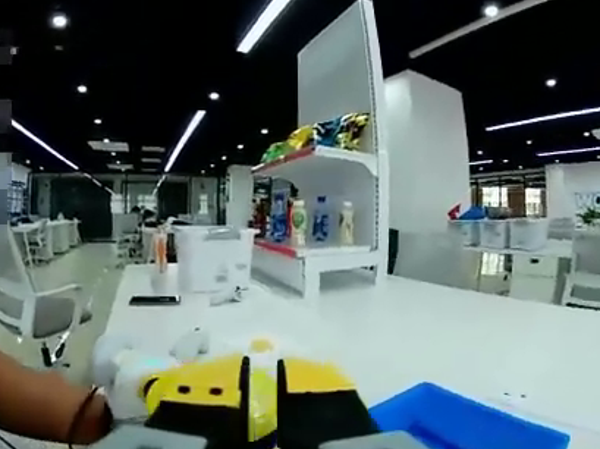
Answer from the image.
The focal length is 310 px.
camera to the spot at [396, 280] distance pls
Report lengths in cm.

131.0 centimetres

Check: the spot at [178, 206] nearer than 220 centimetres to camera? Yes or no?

no

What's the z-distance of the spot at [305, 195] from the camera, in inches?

62.2 inches

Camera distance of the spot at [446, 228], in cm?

280.7 centimetres

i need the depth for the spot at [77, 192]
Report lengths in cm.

548.3 centimetres

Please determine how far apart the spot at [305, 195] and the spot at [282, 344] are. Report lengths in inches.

39.5 inches

